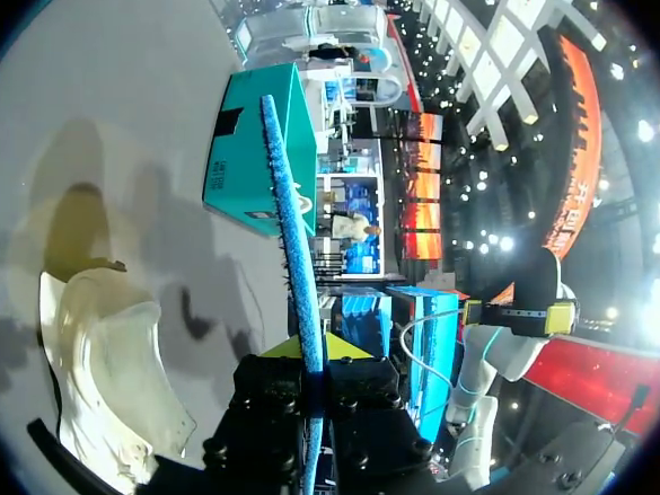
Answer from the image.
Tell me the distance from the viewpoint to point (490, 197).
4.79 m.
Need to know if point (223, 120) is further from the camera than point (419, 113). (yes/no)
No.
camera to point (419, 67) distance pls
5.88 m.
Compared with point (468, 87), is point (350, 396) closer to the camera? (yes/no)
Yes.
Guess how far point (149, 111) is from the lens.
0.19 m.
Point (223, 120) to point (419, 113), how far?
7.56 m.
